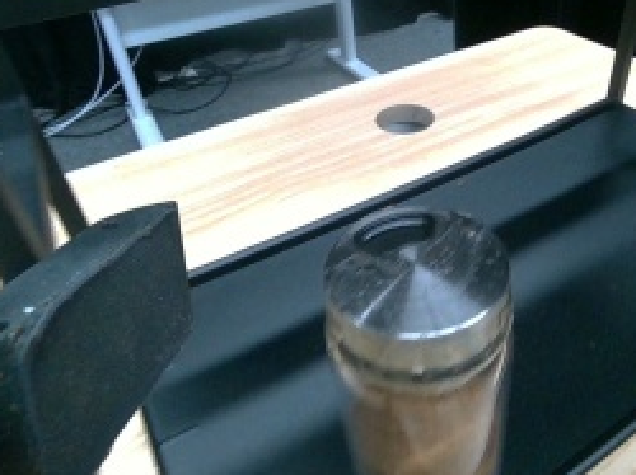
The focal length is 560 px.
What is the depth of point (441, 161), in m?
0.39
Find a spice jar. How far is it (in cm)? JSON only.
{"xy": [415, 267], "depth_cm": 15.2}
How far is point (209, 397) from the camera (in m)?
0.23
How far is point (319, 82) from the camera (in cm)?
206.7
